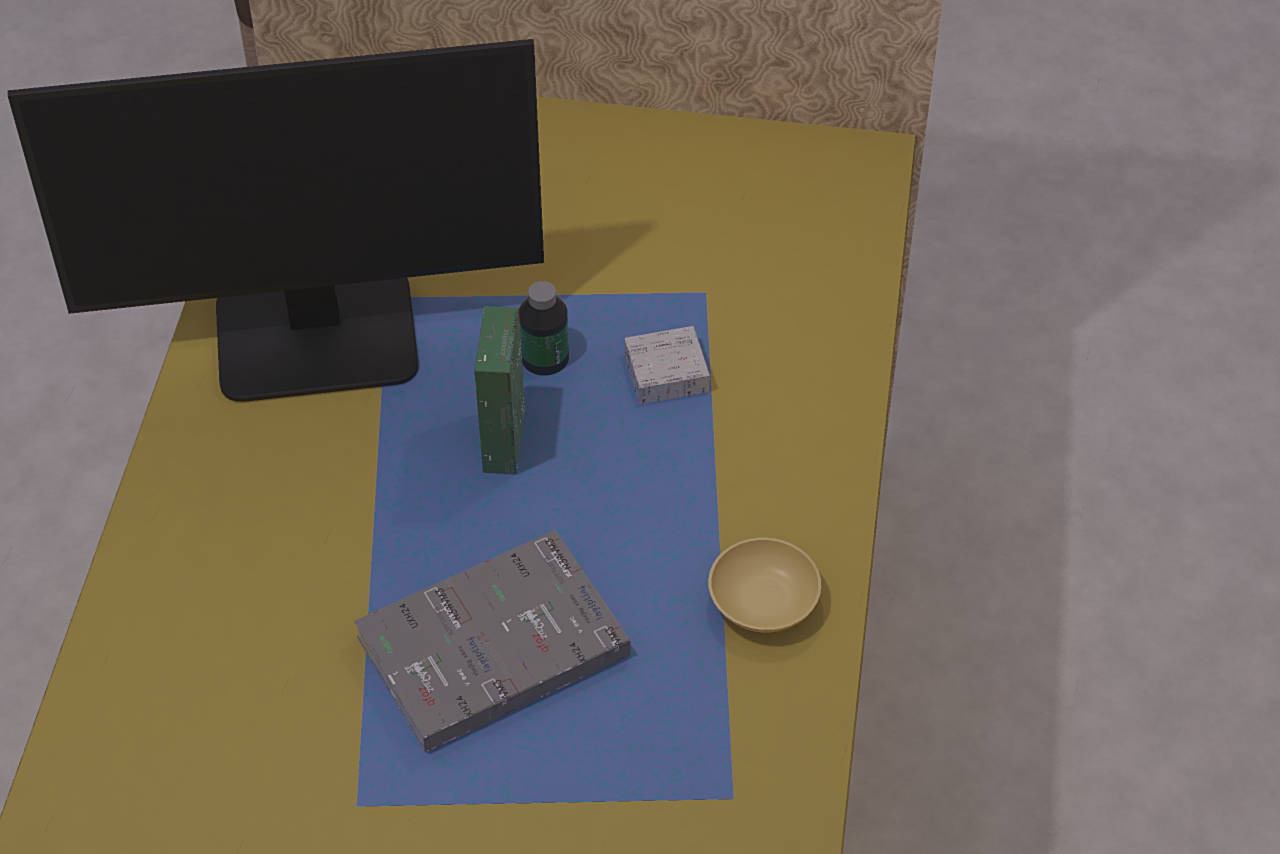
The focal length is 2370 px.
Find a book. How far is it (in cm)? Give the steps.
Location: (491, 639)
Edge pixels: (387, 687), (594, 589)
Apparent span = √((594 − 387)² + (687 − 589)²) = 229 px
Physical span ≈ 23.4 cm
Depth = focal length × physical span ÷ apparent span = 2370 × 23.4 ÷ 229 = 242.2 cm
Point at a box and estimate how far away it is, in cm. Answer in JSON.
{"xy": [500, 389], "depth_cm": 243.1}
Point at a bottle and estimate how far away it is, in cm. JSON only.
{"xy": [544, 330], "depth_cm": 257.0}
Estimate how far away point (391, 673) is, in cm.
234.9
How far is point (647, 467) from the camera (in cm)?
254.7
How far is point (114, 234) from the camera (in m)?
2.489
